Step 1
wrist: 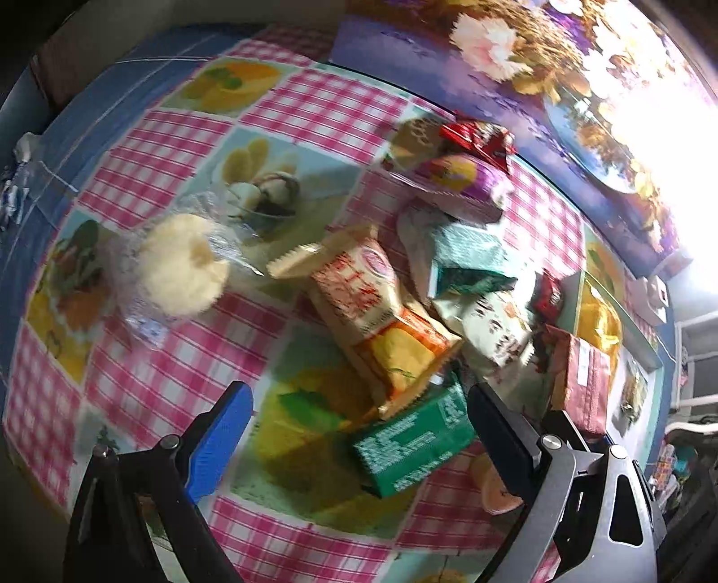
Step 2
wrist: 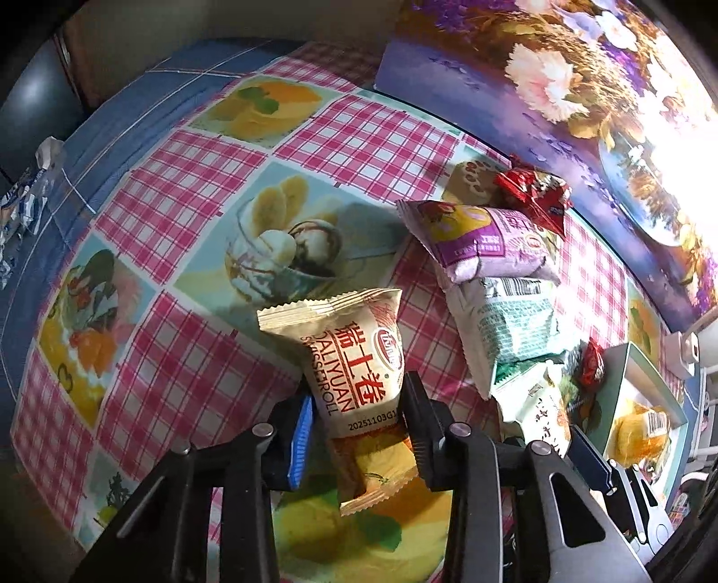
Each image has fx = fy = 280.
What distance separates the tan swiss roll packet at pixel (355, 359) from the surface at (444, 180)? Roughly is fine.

It's about 17 centimeters.

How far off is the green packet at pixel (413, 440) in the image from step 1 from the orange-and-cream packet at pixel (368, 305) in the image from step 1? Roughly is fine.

That's roughly 7 centimeters.

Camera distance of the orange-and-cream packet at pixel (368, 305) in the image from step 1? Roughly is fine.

The orange-and-cream packet at pixel (368, 305) in the image from step 1 sits about 13 centimeters away.

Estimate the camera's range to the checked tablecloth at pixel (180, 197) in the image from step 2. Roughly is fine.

It's 16 centimeters away.

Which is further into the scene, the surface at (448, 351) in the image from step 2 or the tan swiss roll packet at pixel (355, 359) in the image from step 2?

The surface at (448, 351) in the image from step 2 is deeper.

